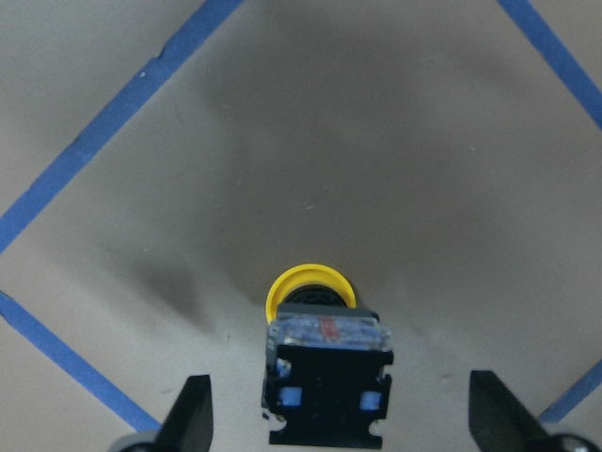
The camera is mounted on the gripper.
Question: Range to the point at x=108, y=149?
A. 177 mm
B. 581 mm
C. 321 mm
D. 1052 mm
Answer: A

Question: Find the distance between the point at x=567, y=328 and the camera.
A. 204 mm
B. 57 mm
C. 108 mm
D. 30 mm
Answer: A

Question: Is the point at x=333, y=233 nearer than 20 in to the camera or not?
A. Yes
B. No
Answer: A

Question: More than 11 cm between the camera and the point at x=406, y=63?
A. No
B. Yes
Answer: B

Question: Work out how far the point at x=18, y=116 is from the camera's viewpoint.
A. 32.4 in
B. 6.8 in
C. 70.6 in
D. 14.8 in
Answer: B

